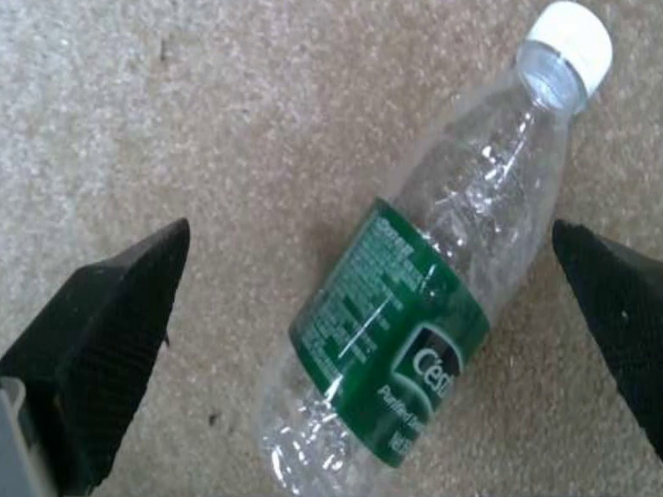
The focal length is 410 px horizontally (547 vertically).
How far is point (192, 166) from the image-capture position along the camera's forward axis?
21.0 cm

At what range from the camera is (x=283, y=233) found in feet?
0.676

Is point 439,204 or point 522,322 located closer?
point 439,204

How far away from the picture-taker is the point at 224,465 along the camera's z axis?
0.215 m

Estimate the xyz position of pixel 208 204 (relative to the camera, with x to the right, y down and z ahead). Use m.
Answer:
(-0.062, -0.017, 0.210)

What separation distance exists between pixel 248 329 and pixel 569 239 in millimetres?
148

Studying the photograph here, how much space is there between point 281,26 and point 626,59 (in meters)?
0.162

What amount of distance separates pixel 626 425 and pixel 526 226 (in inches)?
3.87

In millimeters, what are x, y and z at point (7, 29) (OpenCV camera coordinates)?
(-174, -88, 219)

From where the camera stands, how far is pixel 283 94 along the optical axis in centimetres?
20.4

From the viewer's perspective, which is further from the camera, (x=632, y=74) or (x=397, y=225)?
(x=632, y=74)

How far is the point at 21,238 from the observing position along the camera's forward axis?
0.223 metres

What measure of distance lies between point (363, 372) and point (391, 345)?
0.45 inches

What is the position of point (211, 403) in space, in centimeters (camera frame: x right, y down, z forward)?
(-6.1, 5.9, 21.4)

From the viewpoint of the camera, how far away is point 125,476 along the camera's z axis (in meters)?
0.221

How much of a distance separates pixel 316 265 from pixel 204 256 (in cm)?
5.7

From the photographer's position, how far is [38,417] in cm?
7.3

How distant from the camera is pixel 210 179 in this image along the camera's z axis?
0.209 metres

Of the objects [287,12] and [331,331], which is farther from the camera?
[287,12]

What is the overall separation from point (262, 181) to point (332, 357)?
89mm

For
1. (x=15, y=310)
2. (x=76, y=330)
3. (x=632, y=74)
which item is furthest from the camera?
(x=15, y=310)

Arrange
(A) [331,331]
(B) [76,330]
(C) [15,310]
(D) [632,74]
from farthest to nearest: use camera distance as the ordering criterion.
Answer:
(C) [15,310]
(D) [632,74]
(A) [331,331]
(B) [76,330]

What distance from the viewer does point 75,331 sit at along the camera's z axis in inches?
3.16
